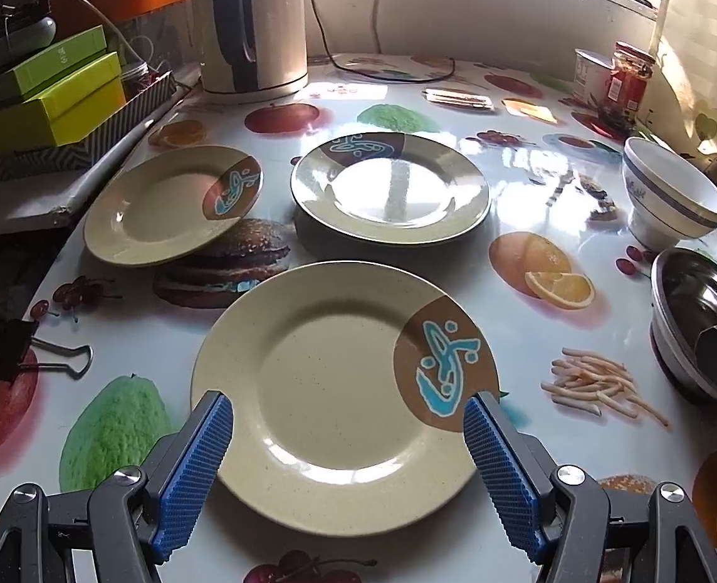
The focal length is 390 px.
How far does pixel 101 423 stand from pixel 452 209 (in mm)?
266

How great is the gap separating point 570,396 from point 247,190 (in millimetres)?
251

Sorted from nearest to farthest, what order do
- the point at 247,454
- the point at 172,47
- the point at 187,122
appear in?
the point at 247,454
the point at 187,122
the point at 172,47

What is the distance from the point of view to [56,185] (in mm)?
323

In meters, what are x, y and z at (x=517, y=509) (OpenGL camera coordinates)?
(0.036, -0.049, -0.071)

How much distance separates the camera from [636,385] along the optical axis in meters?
0.19

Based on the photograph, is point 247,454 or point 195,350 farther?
point 195,350

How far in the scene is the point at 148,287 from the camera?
0.750 feet

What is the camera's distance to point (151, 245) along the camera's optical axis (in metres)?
0.24

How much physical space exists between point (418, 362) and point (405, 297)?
3.8cm

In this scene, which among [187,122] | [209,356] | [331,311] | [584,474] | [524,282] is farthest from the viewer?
[187,122]

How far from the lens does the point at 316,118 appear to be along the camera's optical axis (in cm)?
38.2

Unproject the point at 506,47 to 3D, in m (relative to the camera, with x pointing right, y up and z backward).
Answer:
(0.283, 0.460, -0.584)

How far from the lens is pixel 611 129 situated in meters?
0.45

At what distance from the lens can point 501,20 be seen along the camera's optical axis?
1.791 feet

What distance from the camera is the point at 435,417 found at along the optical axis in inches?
6.83

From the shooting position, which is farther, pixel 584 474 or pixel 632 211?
pixel 632 211

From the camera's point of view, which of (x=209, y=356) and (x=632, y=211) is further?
(x=632, y=211)

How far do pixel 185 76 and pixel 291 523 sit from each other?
675 millimetres

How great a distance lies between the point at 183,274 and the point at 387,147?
19.8cm

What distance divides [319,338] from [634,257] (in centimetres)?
26.3

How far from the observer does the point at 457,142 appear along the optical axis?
357 millimetres

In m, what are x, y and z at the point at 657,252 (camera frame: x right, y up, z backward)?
(0.265, 0.035, -0.263)
